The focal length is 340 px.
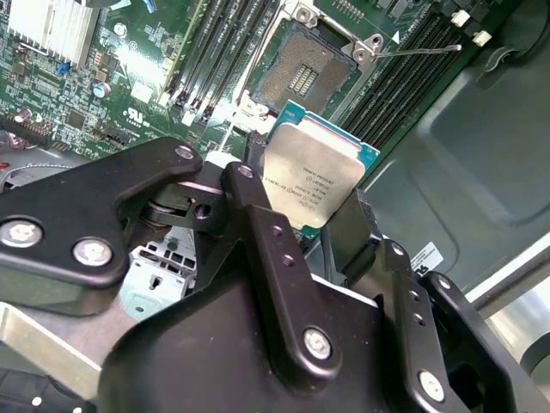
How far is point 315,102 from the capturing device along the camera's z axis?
24.7 centimetres

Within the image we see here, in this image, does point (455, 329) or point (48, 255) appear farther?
point (455, 329)

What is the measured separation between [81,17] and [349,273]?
22.2 centimetres

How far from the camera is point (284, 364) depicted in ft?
0.193

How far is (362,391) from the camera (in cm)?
6.7

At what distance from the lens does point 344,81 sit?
9.39 inches

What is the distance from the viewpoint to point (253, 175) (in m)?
0.111

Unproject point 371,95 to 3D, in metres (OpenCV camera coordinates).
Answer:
(0.070, -0.079, 0.245)

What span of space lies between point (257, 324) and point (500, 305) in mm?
131

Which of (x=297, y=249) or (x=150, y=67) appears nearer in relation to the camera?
(x=297, y=249)

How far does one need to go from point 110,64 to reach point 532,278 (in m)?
0.271

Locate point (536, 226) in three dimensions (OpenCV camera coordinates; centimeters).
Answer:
(11.1, 0.9, 14.3)

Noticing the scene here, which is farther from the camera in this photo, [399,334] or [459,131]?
[459,131]

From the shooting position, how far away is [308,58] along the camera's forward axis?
0.755 ft

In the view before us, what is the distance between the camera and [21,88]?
0.243 metres

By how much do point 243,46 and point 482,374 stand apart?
217mm

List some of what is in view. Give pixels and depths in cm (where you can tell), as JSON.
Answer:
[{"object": "cpu", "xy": [313, 177], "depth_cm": 14.6}, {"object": "thin wire locking lever", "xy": [421, 51]}]

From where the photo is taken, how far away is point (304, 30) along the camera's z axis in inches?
8.67
